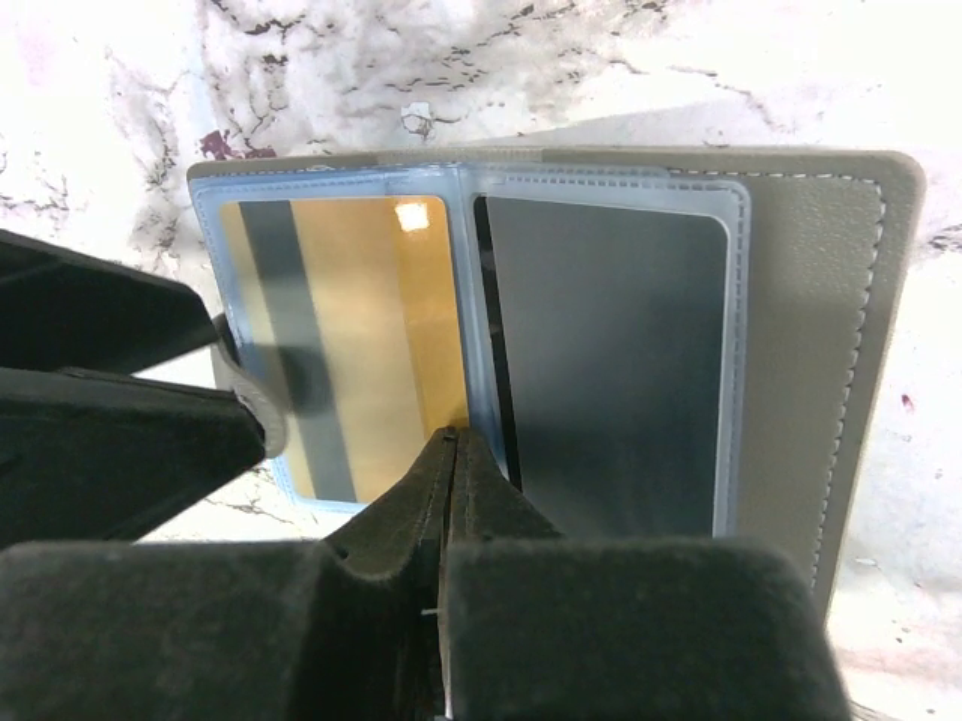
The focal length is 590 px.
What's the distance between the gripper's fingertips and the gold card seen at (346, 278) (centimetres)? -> ~4.9cm
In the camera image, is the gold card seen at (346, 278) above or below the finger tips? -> above
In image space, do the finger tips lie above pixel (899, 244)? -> no
